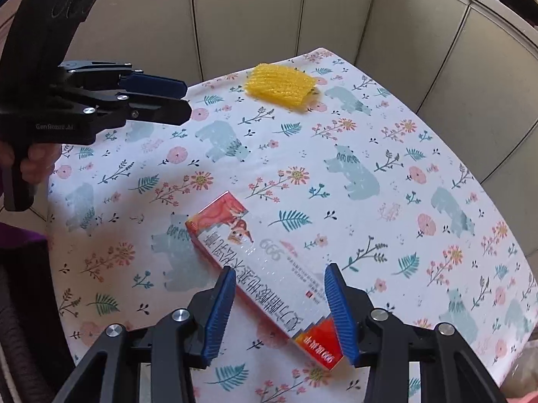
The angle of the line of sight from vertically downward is 29 degrees.
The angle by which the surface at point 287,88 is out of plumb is 79 degrees.
